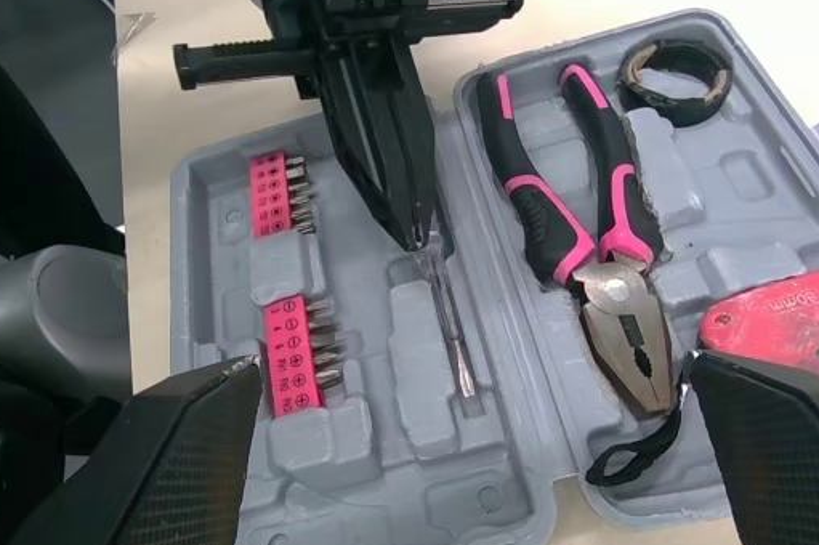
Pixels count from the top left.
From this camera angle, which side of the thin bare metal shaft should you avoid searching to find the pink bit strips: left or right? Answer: right
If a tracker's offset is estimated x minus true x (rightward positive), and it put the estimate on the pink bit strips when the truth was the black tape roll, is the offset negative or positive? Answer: negative
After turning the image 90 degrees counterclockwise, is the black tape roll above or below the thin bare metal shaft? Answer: above
